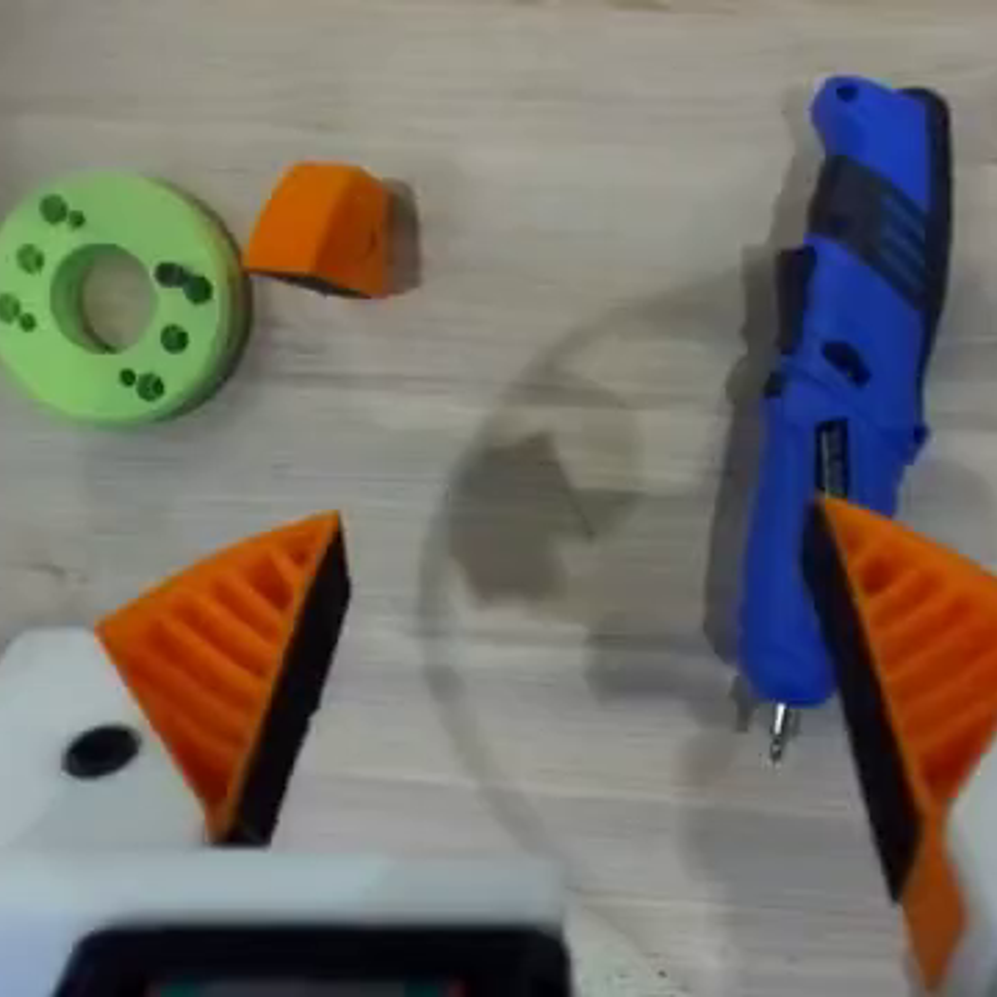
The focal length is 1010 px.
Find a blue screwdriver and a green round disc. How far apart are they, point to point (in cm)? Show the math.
Blue screwdriver: pixel (865, 275), depth ~ 31.8 cm
Green round disc: pixel (90, 217), depth ~ 34.7 cm
Offset across the image ~ 25.8 cm
Depth offset = 34.7 - 31.8 = 2.9 cm
Straight-line distance = sqrt(offset across the image**2 + depth offset**2) = sqrt(25.8**2 + 2.9**2) = 26.0 cm
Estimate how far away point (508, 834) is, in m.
0.38
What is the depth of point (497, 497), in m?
0.37
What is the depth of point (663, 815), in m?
0.38
